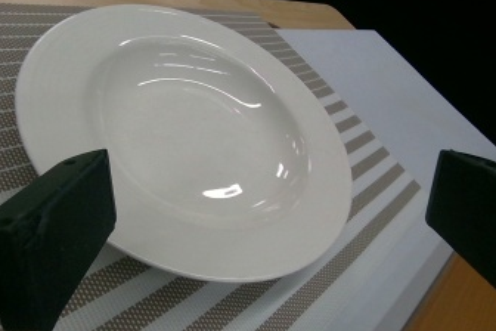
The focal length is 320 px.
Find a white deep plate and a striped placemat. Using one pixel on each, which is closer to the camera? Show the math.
White deep plate: pixel (145, 84), depth ≈ 22.7 cm
Striped placemat: pixel (133, 297), depth ≈ 15.4 cm
Comparison: 15.4 < 22.7
Answer: striped placemat
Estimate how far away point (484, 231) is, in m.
0.077
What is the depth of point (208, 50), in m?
0.260
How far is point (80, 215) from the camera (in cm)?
7.1
